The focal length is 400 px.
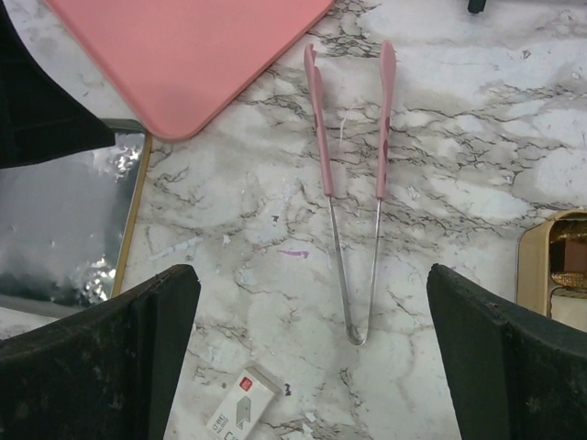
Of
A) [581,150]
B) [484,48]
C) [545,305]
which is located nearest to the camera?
[545,305]

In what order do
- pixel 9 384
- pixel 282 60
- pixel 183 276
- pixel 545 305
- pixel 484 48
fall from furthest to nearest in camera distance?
1. pixel 282 60
2. pixel 484 48
3. pixel 545 305
4. pixel 183 276
5. pixel 9 384

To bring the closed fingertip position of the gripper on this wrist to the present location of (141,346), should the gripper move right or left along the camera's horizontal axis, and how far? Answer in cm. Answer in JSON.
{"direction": "left", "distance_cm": 4.7}

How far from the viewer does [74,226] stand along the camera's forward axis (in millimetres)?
384

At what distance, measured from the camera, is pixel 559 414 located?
0.061 m

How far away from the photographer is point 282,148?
347 mm

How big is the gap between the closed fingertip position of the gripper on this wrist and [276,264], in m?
0.183

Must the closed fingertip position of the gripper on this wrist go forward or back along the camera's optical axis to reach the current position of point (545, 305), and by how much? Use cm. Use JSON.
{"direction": "forward", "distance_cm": 7.3}

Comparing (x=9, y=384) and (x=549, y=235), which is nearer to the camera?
(x=9, y=384)

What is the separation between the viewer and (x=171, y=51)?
1.283ft

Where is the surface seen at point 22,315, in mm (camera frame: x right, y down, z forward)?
(-250, 89, 385)

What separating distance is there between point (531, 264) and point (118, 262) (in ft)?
1.087

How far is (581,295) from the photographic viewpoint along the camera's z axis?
244 mm

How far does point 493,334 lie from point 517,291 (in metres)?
0.226

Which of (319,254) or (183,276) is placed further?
(319,254)

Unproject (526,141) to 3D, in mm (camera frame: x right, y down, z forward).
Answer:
(180, -61, 294)

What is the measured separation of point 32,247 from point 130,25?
23.7 centimetres

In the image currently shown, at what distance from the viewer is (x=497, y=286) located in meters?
0.282

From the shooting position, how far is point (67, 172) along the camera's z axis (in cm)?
39.7

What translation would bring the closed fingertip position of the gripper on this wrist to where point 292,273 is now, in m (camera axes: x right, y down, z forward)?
(-0.008, 0.024, 0.176)

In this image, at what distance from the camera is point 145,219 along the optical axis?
36.9 cm

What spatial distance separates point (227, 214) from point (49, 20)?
0.303 metres

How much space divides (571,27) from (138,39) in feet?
1.278

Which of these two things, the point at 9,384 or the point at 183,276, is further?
the point at 183,276

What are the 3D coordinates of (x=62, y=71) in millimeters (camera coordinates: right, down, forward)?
(-236, -153, 425)

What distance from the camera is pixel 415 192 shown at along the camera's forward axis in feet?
1.018

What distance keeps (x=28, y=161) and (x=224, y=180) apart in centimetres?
14.0
